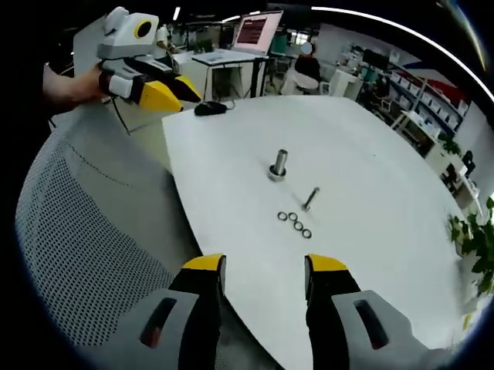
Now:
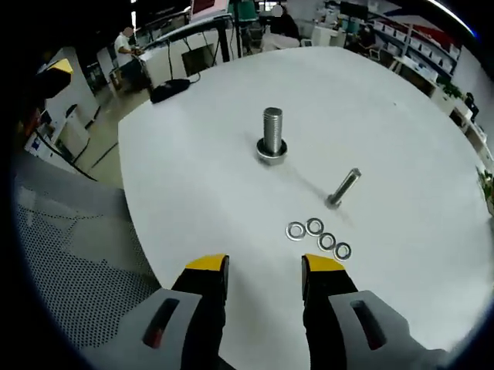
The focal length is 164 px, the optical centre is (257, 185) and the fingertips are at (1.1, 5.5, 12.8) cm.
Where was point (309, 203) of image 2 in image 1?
[291, 205]
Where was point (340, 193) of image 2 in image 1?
[308, 201]
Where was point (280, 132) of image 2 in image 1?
[284, 163]
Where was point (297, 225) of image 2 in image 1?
[283, 214]
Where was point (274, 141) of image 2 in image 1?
[280, 168]
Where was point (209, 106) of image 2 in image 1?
[240, 134]
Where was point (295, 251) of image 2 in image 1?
[279, 227]
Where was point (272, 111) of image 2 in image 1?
[283, 151]
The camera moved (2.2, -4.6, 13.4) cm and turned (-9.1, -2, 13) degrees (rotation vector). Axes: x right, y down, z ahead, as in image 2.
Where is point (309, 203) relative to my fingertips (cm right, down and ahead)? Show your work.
In image 1: (291, 205)
Lens distortion: small
With the camera's turn undone = (291, 205) rotated by (9.1, 2, -13) degrees = (298, 170)
Shift in y = 170 - 203 = -33 px
Pixels from centre = 170 - 185 = -15 px
Depth = (focal length · move down - pixels from centre · move ahead) / shift = (164 · (-4.6) - (-15) · 13.4) / (-33) = (-754.4 - (-201)) / (-33) = -553.4 / (-33) = 16.8 cm
Right of the camera ≈ 5.5 cm
Down from the camera ≈ 2.0 cm
Offset = (right, down, depth) - fingertips = (5.5, 2.0, 16.8) - (1.1, 5.5, 12.8) = (4.4, -3.5, 4.0) cm
Would the fingertips close on that exact spot? no
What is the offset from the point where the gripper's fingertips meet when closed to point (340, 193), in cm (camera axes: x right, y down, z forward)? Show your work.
In image 1: (308, 201)
Lens distortion: small
With the camera's turn undone = (308, 201) rotated by (9.1, 2, -13) degrees = (314, 162)
Shift in y = 162 - 193 = -31 px
Pixels from centre = 162 - 185 = -23 px
Depth = (focal length · move down - pixels from centre · move ahead) / shift = (164 · (-4.6) - (-23) · 13.4) / (-31) = (-754.4 - (-308.2)) / (-31) = -446.2 / (-31) = 14.4 cm
Right of the camera ≈ 7.9 cm
Down from the camera ≈ 0.8 cm
Offset = (right, down, depth) - fingertips = (7.9, 0.8, 14.4) - (1.1, 5.5, 12.8) = (6.8, -4.7, 1.6) cm
Would the fingertips close on that exact spot? no
